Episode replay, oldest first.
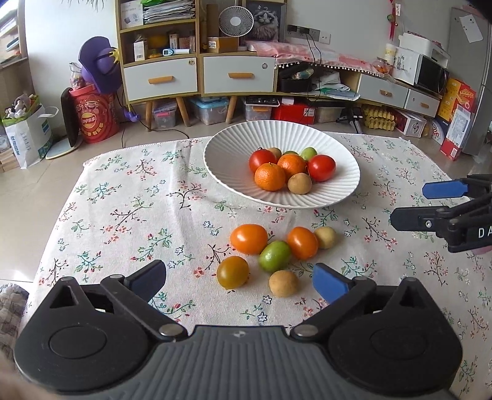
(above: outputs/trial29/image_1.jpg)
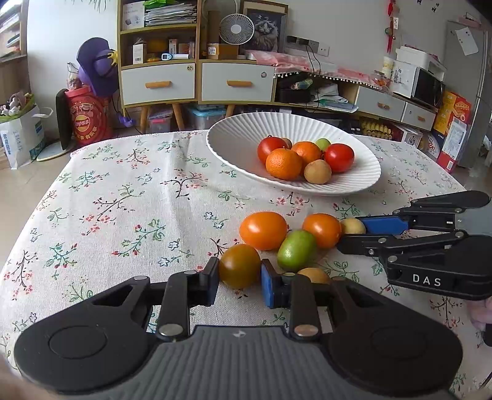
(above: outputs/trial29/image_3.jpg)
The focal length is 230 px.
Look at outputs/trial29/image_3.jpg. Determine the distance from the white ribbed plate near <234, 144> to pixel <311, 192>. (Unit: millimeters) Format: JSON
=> {"value_mm": 129}
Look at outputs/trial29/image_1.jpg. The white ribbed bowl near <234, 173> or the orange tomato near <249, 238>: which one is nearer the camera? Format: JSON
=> {"value": "orange tomato"}
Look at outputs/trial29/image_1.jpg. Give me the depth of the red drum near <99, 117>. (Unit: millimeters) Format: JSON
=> {"value_mm": 998}
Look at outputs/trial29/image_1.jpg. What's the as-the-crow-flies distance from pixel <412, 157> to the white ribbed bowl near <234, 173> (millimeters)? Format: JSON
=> {"value_mm": 430}
